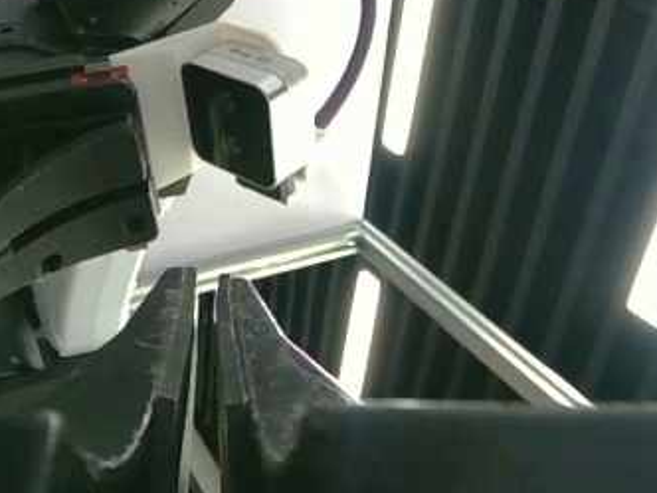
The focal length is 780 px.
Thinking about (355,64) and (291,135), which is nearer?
(291,135)

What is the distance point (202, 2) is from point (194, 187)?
0.584m

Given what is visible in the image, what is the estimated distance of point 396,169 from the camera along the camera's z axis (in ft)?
9.175

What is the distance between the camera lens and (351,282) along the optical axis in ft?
10.403

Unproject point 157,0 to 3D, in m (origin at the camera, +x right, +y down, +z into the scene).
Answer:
(-0.070, -0.101, 0.307)

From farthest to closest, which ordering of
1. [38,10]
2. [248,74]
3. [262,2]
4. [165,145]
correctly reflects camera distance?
[262,2], [38,10], [165,145], [248,74]

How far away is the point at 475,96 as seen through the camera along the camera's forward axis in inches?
95.86

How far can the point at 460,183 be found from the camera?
8.440 ft

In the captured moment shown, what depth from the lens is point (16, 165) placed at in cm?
23.9

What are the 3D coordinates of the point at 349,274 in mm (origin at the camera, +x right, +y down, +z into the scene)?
(74, 108, 3172)

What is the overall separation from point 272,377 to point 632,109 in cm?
205.0

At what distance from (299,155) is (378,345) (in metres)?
2.850

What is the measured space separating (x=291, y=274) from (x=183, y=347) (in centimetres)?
342.5

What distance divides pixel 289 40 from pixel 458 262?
6.039 ft

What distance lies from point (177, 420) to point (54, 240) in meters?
0.185

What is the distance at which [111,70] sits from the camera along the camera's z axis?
0.817 ft

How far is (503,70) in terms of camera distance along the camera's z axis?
2.292 meters

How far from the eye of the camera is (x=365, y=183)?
107.0 centimetres

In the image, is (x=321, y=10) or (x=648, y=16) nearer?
(x=321, y=10)

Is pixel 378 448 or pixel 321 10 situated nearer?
pixel 378 448

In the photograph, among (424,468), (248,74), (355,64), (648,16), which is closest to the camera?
(424,468)

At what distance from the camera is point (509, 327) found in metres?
2.501

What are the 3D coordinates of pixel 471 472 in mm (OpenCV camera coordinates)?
(6, 10, 35)
